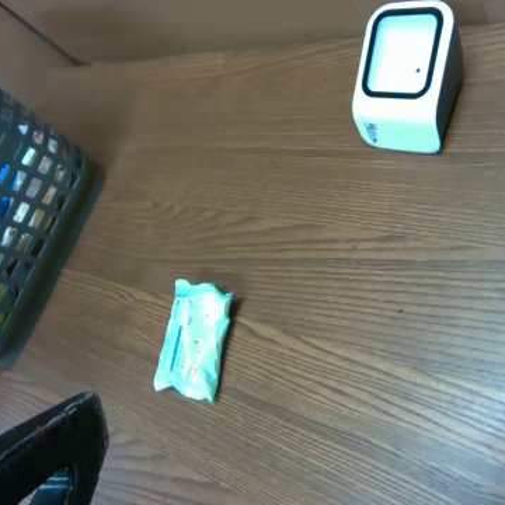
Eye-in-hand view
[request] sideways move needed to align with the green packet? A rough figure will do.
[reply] Left by 15 centimetres.
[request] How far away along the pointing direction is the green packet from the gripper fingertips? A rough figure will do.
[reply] 32 centimetres.
